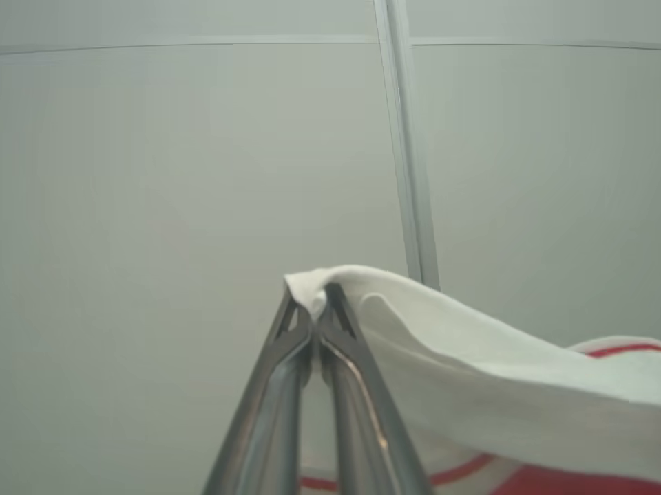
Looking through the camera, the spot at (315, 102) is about 577 mm away.
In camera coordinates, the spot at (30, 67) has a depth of 477 mm.
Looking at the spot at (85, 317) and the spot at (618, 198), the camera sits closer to the spot at (85, 317).
